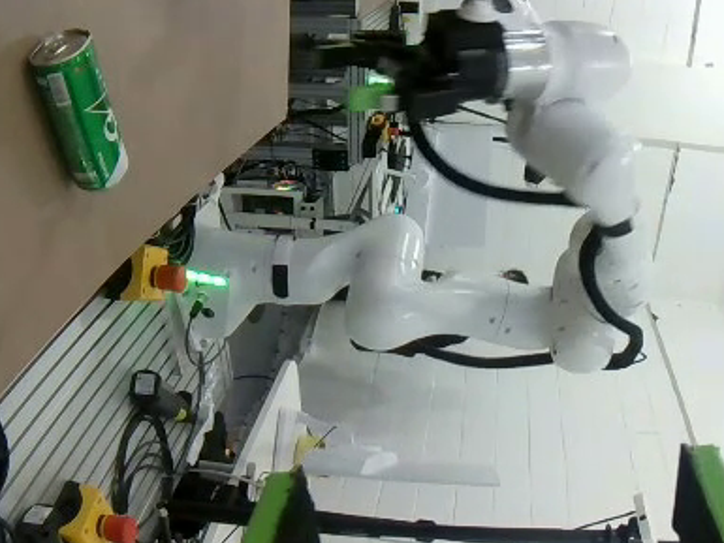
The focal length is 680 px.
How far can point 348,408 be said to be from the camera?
12.764 feet

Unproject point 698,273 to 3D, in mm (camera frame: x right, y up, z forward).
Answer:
(2490, -5, 4640)

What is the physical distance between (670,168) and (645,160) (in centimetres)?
18.7

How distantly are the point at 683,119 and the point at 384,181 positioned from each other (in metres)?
2.441

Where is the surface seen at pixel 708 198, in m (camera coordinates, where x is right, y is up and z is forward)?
(2.433, 0.538, 4.379)

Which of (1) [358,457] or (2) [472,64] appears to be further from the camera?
(1) [358,457]

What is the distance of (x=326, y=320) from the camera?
15.412 feet

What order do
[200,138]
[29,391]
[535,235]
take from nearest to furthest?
[29,391] < [200,138] < [535,235]

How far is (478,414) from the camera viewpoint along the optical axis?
3814 millimetres

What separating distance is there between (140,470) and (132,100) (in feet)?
1.992

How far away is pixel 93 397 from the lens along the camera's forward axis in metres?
0.870

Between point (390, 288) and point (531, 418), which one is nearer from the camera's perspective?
point (390, 288)

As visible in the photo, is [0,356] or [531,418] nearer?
[0,356]

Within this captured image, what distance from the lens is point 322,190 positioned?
10.224 ft

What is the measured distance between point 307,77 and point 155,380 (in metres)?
2.206

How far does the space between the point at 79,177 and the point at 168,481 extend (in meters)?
0.711

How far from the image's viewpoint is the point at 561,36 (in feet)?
2.127

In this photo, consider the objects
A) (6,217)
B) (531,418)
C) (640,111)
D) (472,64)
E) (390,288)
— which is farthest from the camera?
(640,111)

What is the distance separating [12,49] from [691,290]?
16.635ft

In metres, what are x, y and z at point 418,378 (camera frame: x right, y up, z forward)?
(0.337, -0.653, 4.114)

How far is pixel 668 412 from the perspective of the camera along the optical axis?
370.7 centimetres

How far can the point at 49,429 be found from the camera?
76.7cm

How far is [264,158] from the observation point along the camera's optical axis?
2937mm
